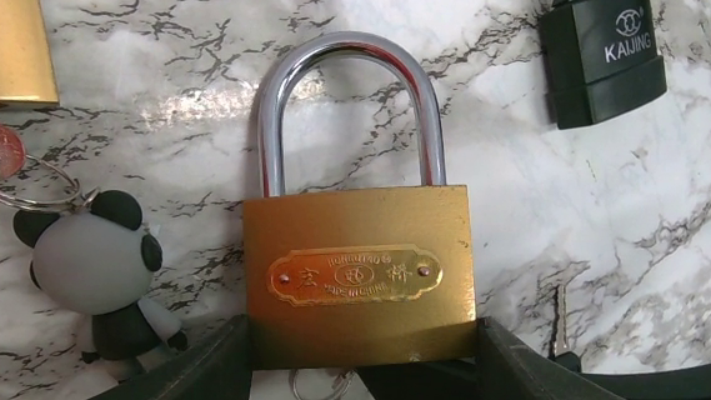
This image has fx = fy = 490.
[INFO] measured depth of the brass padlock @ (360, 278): 13.5 centimetres
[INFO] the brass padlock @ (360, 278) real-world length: 10.1 centimetres
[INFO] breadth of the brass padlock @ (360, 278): 6.2 centimetres
